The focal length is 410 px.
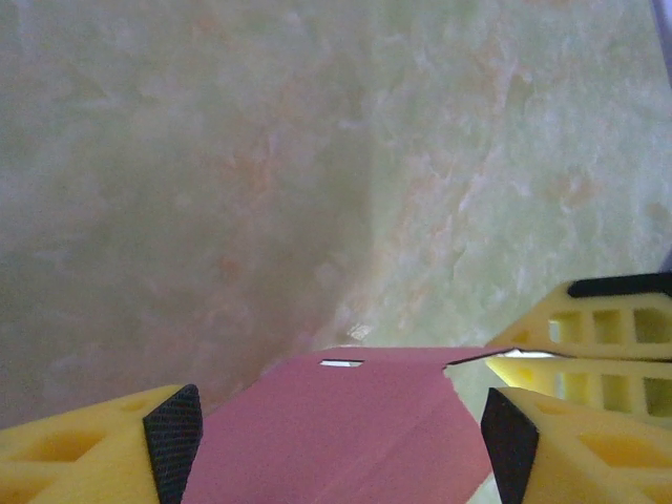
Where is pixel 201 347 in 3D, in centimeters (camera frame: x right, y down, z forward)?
(-6.5, 4.6, 19.8)

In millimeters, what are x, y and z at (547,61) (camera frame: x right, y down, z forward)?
(183, -165, 354)

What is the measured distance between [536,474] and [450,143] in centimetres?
25.2

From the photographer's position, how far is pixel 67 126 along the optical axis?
0.168 meters

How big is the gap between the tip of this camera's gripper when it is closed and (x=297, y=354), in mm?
136

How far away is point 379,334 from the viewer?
0.842ft

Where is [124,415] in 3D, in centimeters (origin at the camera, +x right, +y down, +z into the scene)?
(-3.8, 2.9, 7.4)

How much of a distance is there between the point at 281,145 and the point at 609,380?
17.6 cm

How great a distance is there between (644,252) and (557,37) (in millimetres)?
262

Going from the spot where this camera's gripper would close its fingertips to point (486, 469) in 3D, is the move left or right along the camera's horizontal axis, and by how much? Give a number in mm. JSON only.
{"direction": "right", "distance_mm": 40}

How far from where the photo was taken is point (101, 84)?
175mm

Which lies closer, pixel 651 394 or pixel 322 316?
pixel 651 394

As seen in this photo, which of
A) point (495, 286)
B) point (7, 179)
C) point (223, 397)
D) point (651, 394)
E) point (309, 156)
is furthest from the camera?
point (495, 286)

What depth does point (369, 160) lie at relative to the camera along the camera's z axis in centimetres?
25.1

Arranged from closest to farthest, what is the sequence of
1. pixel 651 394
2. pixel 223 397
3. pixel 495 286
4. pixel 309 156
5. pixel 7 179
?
1. pixel 651 394
2. pixel 7 179
3. pixel 223 397
4. pixel 309 156
5. pixel 495 286

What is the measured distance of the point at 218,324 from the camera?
7.99 inches

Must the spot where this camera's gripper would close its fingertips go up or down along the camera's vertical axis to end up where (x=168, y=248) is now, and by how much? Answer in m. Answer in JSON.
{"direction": "up", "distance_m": 0.031}

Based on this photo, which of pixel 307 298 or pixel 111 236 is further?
pixel 307 298

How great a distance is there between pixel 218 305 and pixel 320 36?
15.9 centimetres

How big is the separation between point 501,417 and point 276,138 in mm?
176

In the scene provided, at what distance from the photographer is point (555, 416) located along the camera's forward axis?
0.073 metres

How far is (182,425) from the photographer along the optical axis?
0.279 feet

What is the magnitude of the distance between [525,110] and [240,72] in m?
0.243

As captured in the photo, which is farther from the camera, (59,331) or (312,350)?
(312,350)

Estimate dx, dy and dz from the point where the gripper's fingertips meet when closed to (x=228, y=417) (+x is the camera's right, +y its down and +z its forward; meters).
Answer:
(-0.049, 0.044, 0.087)

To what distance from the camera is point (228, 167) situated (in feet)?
0.671

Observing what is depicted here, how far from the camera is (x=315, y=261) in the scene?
232 millimetres
